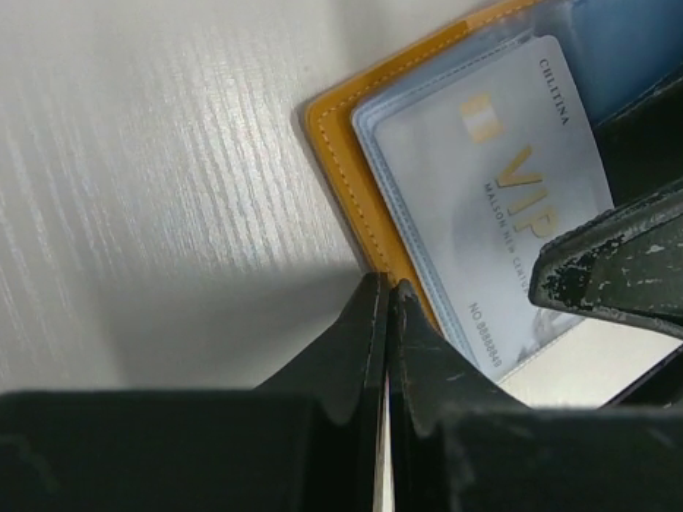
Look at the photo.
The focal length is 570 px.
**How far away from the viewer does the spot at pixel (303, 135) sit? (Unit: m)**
About 0.135 m

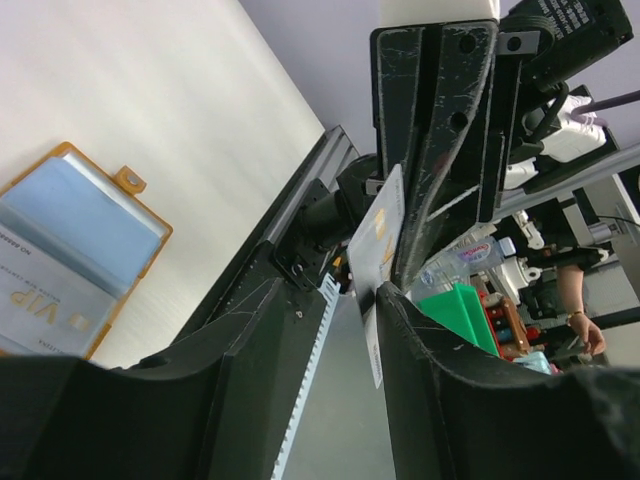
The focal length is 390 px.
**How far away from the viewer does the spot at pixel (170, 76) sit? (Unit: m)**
About 0.420 m

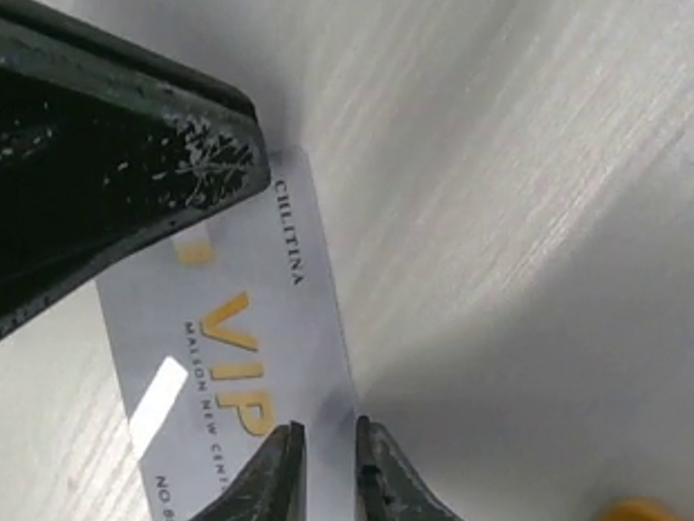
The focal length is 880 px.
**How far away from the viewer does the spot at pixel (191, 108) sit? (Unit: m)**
About 0.130 m

